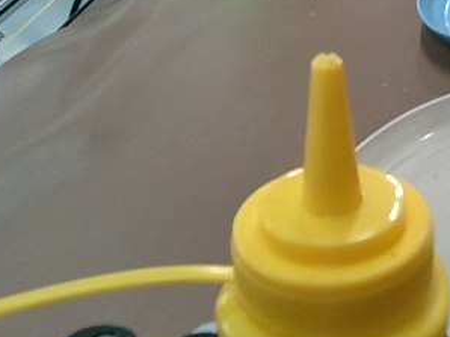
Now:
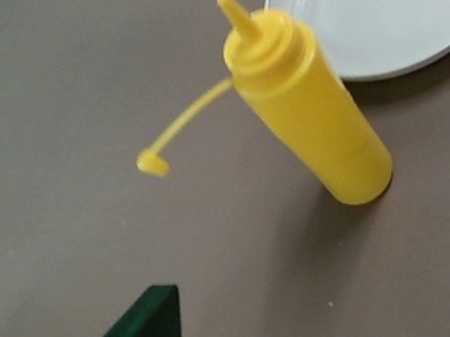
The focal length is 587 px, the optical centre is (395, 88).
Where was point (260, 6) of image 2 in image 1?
hidden
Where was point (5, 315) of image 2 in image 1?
out of view
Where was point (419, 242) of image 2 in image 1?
out of view
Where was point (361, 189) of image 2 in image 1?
out of view
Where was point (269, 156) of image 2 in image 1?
out of view
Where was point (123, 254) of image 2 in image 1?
out of view
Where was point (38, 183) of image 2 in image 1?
out of view
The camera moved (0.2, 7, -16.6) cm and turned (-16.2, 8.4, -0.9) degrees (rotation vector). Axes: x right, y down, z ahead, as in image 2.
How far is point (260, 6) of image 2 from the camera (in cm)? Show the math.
In image 1: hidden, so can't triangulate
Depth by eye ≈ 51.8 cm
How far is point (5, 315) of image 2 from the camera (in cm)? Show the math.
In image 1: out of view, so can't triangulate
Depth by eye ≈ 40.7 cm
